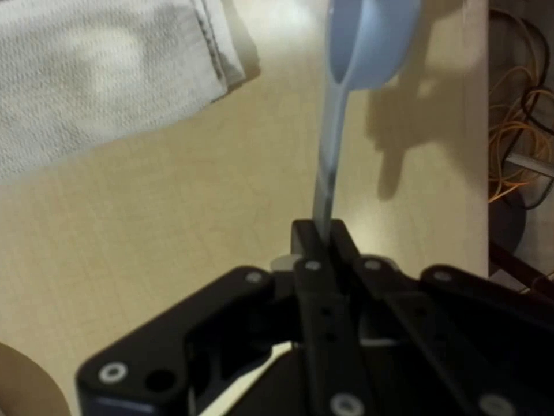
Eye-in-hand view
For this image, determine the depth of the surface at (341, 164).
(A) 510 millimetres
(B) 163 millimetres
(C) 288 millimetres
C
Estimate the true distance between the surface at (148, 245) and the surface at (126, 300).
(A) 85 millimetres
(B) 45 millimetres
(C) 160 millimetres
B
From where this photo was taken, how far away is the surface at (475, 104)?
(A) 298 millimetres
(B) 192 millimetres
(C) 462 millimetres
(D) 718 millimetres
A
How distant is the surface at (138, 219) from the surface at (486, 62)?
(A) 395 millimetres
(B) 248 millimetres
B
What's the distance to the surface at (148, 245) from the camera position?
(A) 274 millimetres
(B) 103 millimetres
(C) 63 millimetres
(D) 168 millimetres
A
